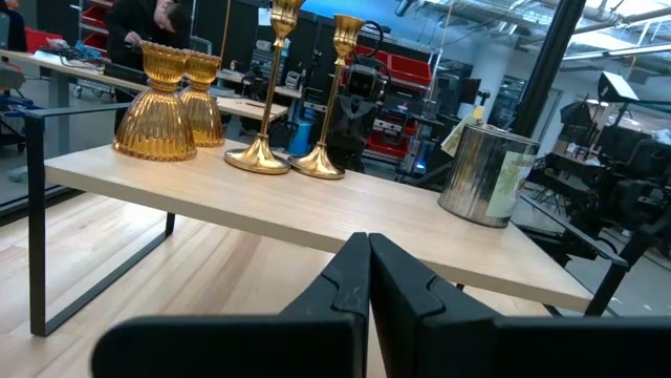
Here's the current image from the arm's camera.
[request] To slide the silver cylinder at <493, 164> toward the centre of the photo, which side of it should I push, left or right?
[reply] Right
[request] Suppose a check flags an error unless the silver cylinder at <493, 164> sits right of the gripper from the camera's view. Would the check pass?
[reply] Yes
